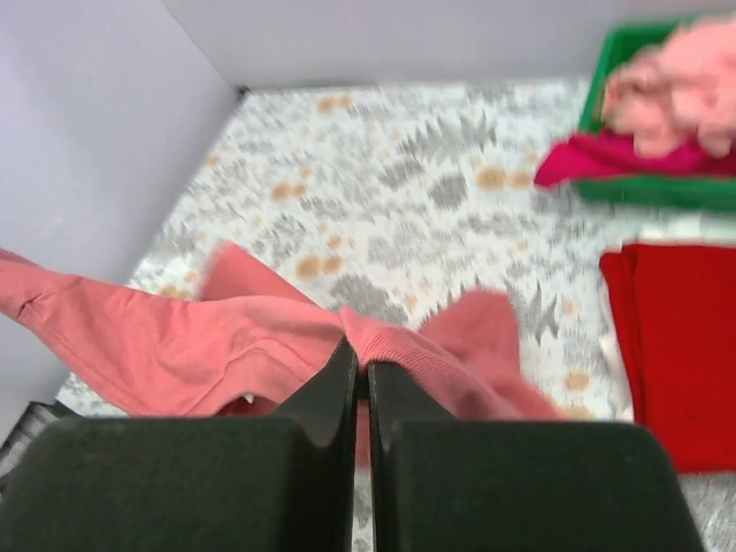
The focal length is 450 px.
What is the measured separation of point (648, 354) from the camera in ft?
1.254

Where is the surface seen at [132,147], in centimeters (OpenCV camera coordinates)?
(-44.4, -25.1, 84.4)

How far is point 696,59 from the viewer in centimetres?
44.7

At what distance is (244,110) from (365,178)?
1.320ft

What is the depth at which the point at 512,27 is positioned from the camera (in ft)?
2.067

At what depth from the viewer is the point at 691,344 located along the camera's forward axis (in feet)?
1.234

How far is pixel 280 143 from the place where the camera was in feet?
2.762

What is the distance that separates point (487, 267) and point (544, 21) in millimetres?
351

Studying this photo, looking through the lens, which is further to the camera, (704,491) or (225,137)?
(225,137)

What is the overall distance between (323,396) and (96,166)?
0.877 metres

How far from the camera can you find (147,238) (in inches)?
35.37

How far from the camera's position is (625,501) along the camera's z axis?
30 mm

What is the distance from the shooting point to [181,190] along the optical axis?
946mm

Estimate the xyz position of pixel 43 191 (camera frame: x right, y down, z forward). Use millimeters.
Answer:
(-530, -146, 728)

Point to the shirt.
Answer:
(185, 338)

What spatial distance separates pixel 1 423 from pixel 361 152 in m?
0.744

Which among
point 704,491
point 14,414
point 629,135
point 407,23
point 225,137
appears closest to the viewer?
point 704,491

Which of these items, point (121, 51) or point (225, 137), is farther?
point (225, 137)

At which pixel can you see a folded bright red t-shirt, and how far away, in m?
[673,346], 0.380 m
